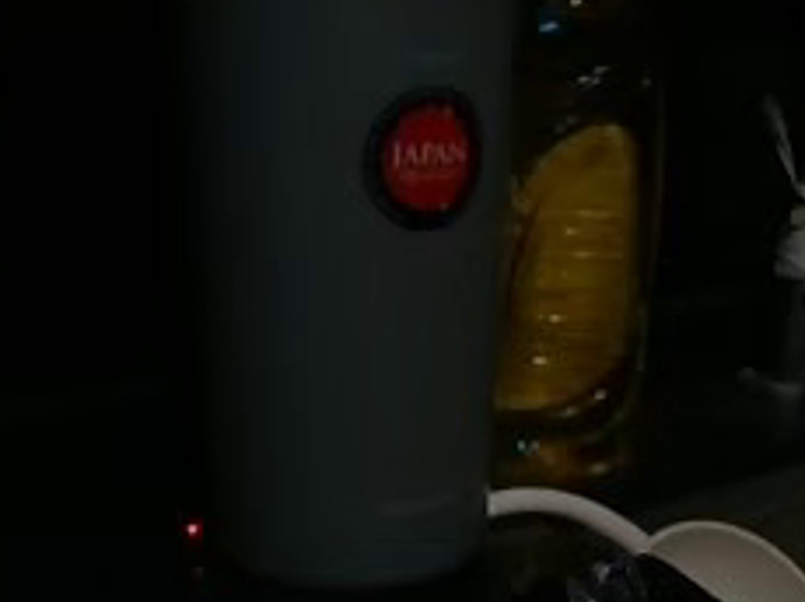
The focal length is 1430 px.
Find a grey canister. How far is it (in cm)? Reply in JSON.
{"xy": [351, 22], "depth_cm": 44.5}
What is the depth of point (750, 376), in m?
0.800
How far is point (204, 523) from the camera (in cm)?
54.2
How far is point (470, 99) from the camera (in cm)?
47.2
